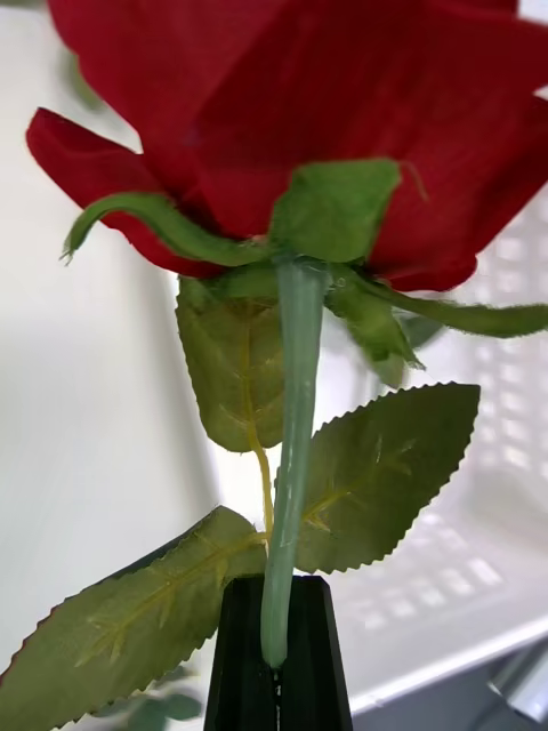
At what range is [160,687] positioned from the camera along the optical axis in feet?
1.246

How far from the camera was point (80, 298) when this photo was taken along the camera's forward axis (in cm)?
30.2

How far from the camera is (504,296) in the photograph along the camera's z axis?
0.346m

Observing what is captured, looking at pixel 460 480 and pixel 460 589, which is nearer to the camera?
pixel 460 589

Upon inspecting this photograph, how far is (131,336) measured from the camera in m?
0.316

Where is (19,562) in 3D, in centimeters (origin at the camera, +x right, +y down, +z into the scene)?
(-18.4, 14.5, 33.0)

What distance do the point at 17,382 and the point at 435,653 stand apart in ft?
1.097

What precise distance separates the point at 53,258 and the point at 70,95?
10.1 centimetres

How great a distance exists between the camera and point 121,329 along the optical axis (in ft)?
1.029

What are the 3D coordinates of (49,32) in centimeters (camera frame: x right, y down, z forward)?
(-13.1, -20.0, 26.6)

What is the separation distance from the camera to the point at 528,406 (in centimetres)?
35.1

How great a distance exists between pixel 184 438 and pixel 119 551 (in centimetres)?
10.4

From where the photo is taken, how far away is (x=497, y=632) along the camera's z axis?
0.302 m

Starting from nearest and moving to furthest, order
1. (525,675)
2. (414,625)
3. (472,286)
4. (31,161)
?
(31,161) < (414,625) < (472,286) < (525,675)

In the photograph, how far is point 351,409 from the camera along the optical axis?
1.188 feet

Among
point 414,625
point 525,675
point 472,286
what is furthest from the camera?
point 525,675

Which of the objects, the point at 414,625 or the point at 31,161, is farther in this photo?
the point at 414,625

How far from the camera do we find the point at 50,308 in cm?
29.9

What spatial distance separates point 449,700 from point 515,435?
1.067 feet

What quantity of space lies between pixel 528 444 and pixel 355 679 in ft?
0.722

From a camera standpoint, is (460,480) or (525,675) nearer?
(460,480)

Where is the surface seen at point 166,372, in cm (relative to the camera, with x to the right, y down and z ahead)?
(-7.5, 0.4, 32.8)

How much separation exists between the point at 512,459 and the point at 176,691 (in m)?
0.351
